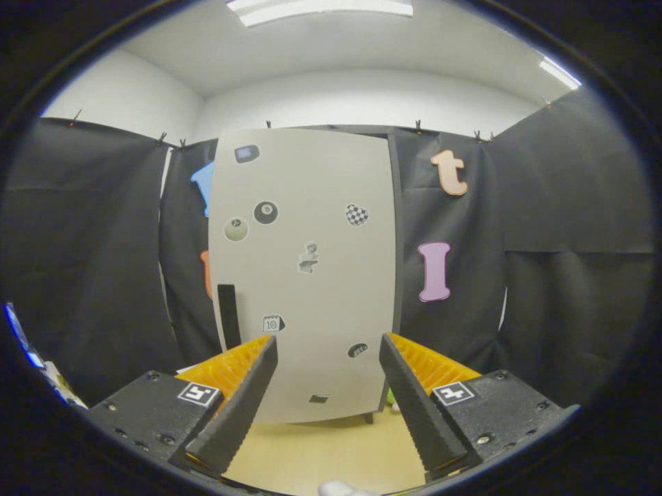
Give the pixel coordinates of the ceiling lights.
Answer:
(318, 9)

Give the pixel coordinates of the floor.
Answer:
(325, 451)

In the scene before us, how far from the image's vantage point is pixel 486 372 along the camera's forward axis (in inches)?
34.45

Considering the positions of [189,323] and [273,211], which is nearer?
[273,211]

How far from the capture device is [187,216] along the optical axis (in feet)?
3.279

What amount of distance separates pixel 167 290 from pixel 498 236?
1.761 m

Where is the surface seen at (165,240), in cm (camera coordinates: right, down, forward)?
(-86.1, -5.4, 95.4)

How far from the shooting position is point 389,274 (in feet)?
1.454

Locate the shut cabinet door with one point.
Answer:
[303, 275]

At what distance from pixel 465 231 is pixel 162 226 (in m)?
1.538

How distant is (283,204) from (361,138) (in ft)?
0.800

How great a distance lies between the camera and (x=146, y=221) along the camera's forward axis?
2.842ft

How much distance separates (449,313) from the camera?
0.943 meters

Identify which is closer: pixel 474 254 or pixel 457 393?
pixel 457 393

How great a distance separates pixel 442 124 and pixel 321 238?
4.152 ft

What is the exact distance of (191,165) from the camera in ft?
3.357

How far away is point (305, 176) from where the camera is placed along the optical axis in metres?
0.400

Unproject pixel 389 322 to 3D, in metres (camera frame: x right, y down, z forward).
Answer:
(0.125, 0.181, 0.445)

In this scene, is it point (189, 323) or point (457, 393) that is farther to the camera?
point (189, 323)

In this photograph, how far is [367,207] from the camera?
43.7cm
